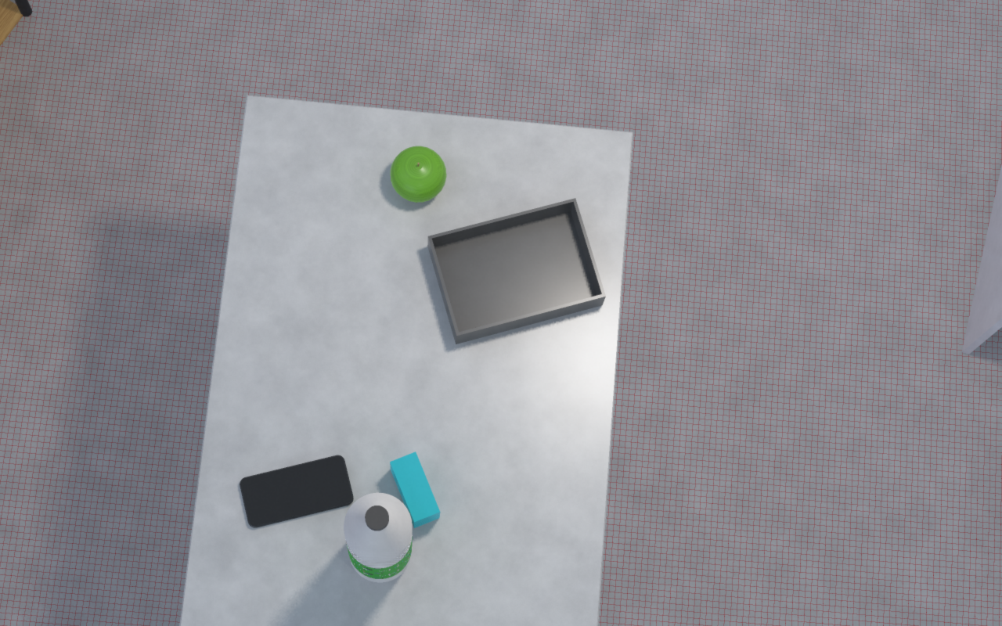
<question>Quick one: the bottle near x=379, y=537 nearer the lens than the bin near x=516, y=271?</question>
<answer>Yep</answer>
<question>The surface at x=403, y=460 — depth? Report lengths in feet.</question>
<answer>Maybe 8.8 feet.</answer>
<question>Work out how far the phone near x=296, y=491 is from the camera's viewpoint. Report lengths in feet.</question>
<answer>8.9 feet.</answer>
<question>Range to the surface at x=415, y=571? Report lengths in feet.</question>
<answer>Close to 8.8 feet.</answer>
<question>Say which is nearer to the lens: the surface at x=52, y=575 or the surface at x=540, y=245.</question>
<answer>The surface at x=540, y=245.</answer>
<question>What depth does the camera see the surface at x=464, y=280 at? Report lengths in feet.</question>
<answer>About 9.2 feet.</answer>
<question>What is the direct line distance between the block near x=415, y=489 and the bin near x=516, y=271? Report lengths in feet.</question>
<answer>Roughly 1.2 feet.</answer>
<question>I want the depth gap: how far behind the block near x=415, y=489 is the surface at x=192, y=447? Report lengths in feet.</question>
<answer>2.4 feet behind.</answer>
